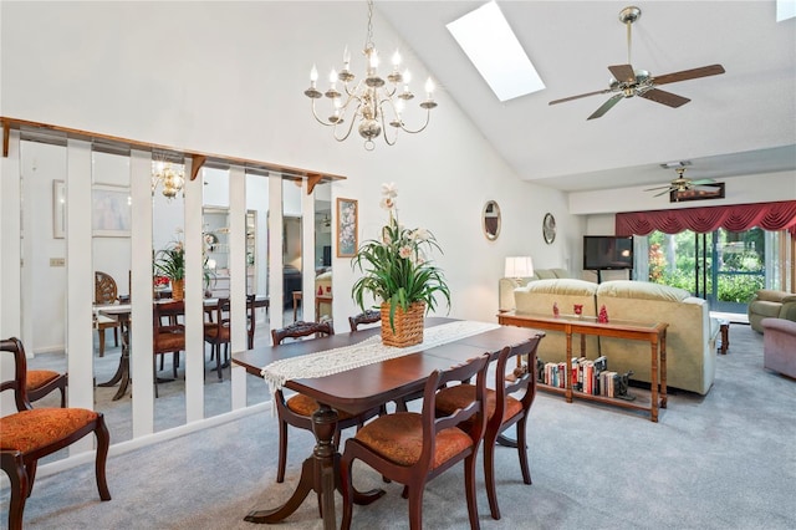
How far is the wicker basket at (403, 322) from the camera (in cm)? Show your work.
Edges: (399, 304), (399, 348)
True size ≈ 23.1 cm
Size in the image = 348 − 304 = 44 px
Focal length ≈ 400 px
Distance from the camera = focal length × true size / size in the image = 400 × 23.1 / 44 = 210.0 cm
